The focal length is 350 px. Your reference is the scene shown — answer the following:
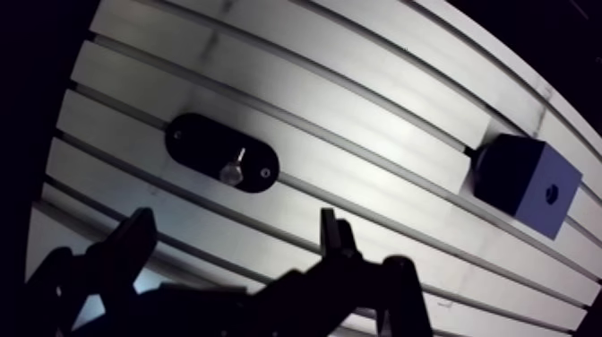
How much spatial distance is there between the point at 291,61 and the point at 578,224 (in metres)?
0.43

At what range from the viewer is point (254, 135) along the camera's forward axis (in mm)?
295

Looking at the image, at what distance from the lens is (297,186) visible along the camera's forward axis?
12.35 inches

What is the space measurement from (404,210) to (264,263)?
0.14 metres

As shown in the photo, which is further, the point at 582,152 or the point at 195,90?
the point at 582,152

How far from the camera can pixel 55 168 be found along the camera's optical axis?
28.2cm

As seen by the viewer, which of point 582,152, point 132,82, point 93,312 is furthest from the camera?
point 582,152

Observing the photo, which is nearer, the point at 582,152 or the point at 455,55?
the point at 455,55

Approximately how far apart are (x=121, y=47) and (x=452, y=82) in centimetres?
32.0

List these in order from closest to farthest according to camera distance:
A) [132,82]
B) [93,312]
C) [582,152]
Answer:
[132,82] → [93,312] → [582,152]

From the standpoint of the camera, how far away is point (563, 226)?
1.144 feet

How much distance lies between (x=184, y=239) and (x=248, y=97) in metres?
0.14

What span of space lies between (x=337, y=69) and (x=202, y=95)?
0.12 meters

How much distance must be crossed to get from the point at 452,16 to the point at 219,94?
9.28 inches

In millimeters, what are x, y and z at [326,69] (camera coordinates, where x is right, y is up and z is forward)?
(26, 96, 293)

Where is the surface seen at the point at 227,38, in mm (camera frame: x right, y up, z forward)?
(-60, 120, 274)

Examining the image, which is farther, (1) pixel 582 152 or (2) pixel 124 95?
(1) pixel 582 152

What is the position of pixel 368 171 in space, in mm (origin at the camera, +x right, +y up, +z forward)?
(65, 6, 310)

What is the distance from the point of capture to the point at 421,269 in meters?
0.34

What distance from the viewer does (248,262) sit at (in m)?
0.32

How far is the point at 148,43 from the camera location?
0.879 feet

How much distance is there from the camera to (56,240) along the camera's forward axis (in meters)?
0.28

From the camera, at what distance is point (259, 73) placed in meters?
0.28
